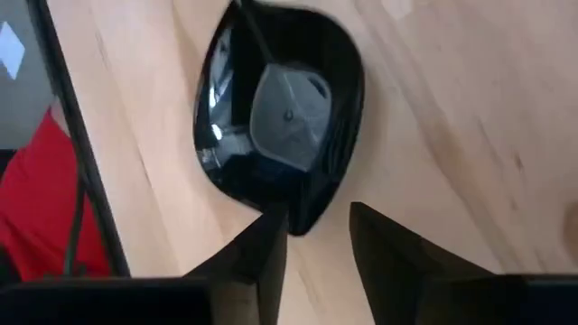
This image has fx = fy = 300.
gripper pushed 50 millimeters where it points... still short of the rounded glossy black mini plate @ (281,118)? no
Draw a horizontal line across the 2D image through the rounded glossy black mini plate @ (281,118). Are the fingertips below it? Yes.
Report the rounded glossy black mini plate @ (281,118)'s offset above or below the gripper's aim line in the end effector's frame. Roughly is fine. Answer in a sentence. According to the wrist camera, the rounded glossy black mini plate @ (281,118) sits relative to the claw's center line at 30 millimeters up.
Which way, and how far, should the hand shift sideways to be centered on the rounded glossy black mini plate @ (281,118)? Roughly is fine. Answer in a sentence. The arm's lateral step to align the jaws with the rounded glossy black mini plate @ (281,118) is 15 millimeters to the left.
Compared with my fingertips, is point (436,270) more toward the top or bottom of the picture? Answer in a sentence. Point (436,270) is nearer the bottom of the picture than the fingertips.
